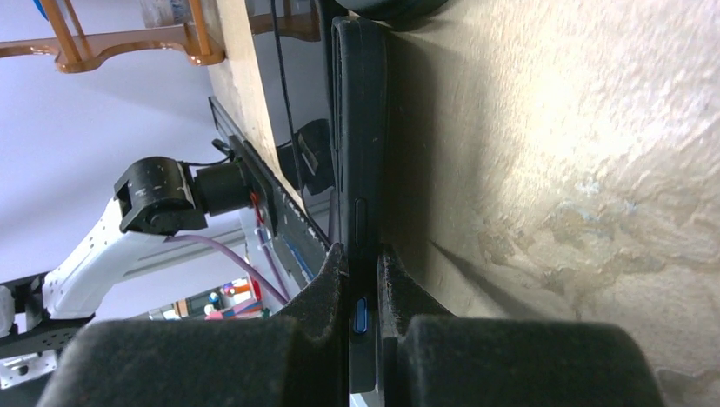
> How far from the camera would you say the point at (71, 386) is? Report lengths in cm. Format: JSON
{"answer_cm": 3}
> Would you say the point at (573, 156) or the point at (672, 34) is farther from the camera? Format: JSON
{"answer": "point at (573, 156)"}
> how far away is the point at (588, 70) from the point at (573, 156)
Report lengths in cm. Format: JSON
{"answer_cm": 2}
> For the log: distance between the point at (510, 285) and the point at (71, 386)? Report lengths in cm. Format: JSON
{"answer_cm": 11}
